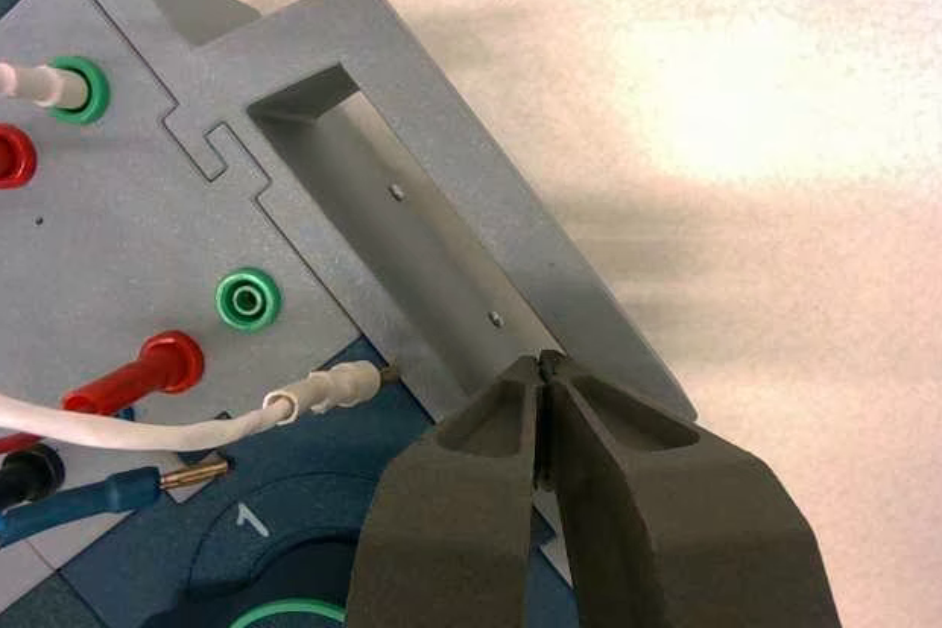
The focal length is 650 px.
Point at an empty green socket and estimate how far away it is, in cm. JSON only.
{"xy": [246, 301], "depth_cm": 13.9}
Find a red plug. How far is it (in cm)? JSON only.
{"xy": [142, 365], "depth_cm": 13.4}
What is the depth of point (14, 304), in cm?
14.4
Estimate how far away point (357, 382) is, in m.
0.131
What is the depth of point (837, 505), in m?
0.229
